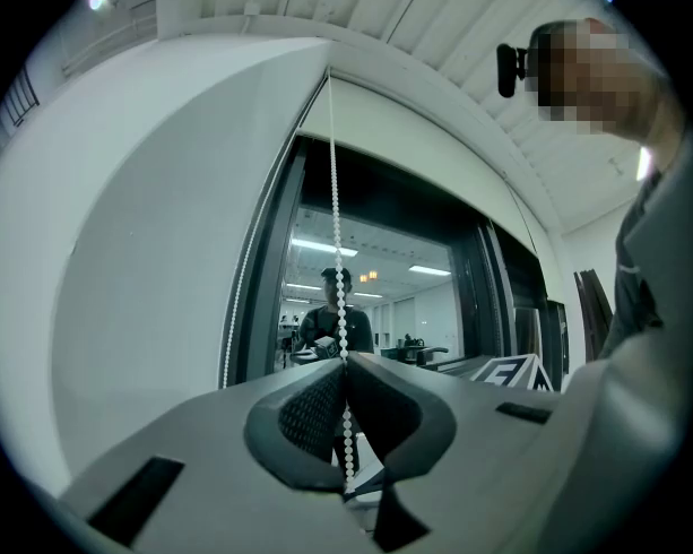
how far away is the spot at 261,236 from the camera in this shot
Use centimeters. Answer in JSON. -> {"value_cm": 31.6}
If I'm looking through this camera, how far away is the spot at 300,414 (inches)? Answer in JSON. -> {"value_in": 2.4}
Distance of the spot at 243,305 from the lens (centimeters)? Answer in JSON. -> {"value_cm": 24.8}
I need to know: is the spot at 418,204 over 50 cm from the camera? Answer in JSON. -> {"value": true}
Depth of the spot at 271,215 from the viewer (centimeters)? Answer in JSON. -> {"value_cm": 33.9}
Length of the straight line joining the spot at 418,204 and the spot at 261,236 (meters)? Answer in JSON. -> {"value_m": 0.670}
